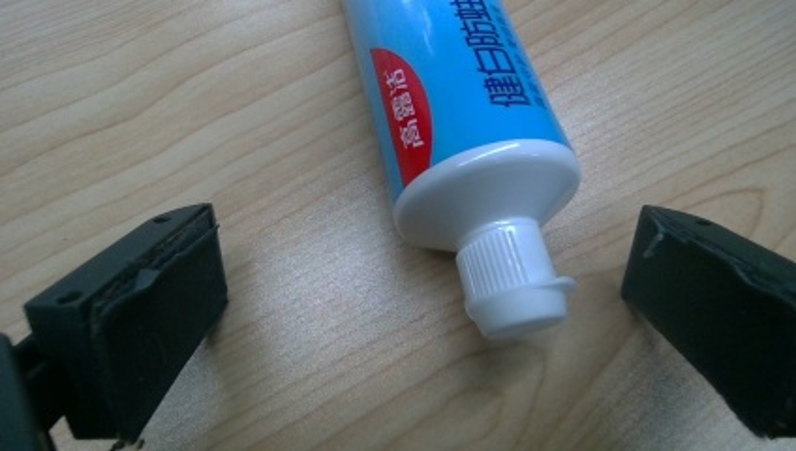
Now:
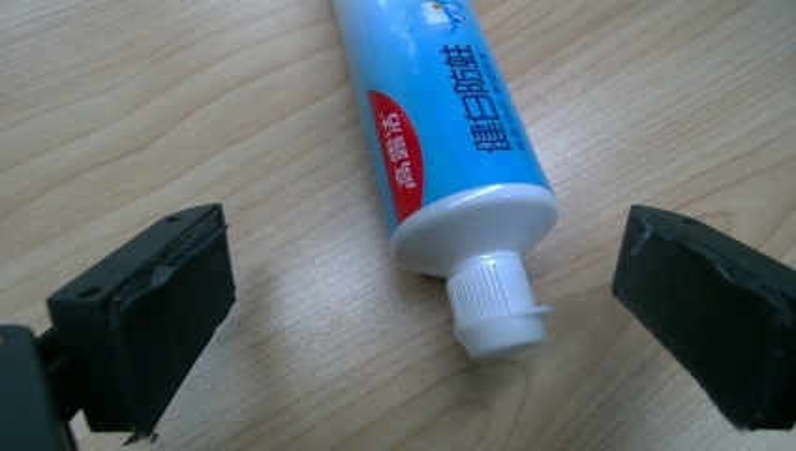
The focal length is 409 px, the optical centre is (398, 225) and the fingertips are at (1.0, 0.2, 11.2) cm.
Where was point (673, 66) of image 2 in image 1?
[696, 36]
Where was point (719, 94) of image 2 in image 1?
[747, 65]
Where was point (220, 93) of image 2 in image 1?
[214, 61]
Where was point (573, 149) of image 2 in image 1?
[591, 121]
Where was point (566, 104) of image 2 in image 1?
[582, 74]
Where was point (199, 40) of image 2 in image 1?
[193, 8]
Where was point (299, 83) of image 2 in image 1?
[298, 52]
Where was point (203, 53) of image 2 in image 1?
[197, 21]
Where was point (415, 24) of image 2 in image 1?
out of view
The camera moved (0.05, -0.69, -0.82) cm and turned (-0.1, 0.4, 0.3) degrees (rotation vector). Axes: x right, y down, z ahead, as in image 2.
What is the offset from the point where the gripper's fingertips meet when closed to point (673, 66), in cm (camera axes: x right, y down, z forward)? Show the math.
Match in image 1: (696, 36)
Lens distortion: small
Corrected for the turn = (696, 36) rotated by (0.1, -0.4, -0.3) degrees = (691, 35)
Shift in y = 35 − 66 = -31 px
Pixels from centre = 35 − 225 = -190 px
Depth = (focal length × move down − pixels from centre × move ahead) / shift = (409 × (-0.69) − (-190) × (-0.82)) / (-31) = (-282.21 − 155.8) / (-31) = -438.01 / (-31) = 14.1 cm
Right of the camera = (x − centre x) × depth / focal length = (673 − 398) × 14.1 / 409 = 9.5 cm
Down from the camera = (y − centre y) × depth / focal length = (66 − 225) × 14.1 / 409 = -5.5 cm
From the fingertips = (right, down, depth) − fingertips = (9.5, -5.5, 14.1) − (1.0, 0.2, 11.2) = (8.5, -5.7, 2.9) cm
If I closed now, would that point be between the fingertips? no
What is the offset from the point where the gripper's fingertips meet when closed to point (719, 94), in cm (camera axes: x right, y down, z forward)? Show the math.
Match in image 1: (747, 65)
Lens distortion: small
Corrected for the turn = (747, 65) rotated by (0.1, -0.4, -0.3) degrees = (741, 63)
Shift in y = 63 − 94 = -31 px
Pixels from centre = 63 − 225 = -162 px
Depth = (focal length × move down − pixels from centre × move ahead) / shift = (409 × (-0.69) − (-162) × (-0.82)) / (-31) = (-282.21 − 132.84) / (-31) = -415.05 / (-31) = 13.4 cm
Right of the camera ≈ 10.7 cm
Down from the camera ≈ -4.3 cm
From the fingertips = (right, down, depth) − fingertips = (10.7, -4.3, 13.4) − (1.0, 0.2, 11.2) = (9.7, -4.5, 2.2) cm
If I closed now, would that point be between the fingertips? no
